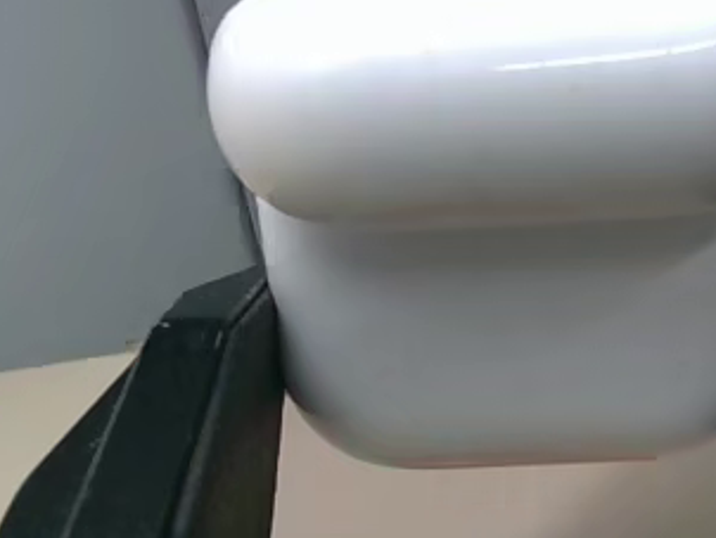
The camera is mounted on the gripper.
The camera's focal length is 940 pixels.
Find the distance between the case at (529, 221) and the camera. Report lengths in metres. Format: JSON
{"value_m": 0.077}
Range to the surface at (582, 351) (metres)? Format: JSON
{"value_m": 0.086}
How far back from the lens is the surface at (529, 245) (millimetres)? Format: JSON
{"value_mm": 82}
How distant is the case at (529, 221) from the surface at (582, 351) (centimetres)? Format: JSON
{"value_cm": 1.6}
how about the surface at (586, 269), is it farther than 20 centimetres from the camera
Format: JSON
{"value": false}
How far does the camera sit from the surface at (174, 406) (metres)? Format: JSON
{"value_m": 0.073}
